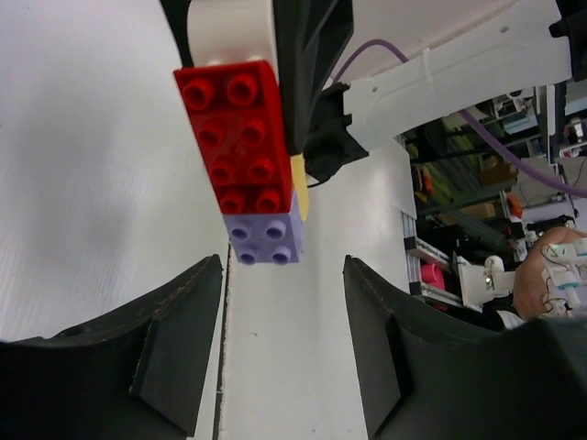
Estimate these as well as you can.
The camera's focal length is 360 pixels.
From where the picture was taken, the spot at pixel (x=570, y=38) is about 0.267 m away.
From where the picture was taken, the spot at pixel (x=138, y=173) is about 0.361 m away.
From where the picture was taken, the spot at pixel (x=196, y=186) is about 0.415 m away.
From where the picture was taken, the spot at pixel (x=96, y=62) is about 0.354 m away.
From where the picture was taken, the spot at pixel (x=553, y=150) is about 0.590 m away.
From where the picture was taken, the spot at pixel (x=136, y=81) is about 0.386 m away.
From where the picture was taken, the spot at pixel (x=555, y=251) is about 0.782 m away.
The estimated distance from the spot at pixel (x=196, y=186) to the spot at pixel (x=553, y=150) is 0.574 m.
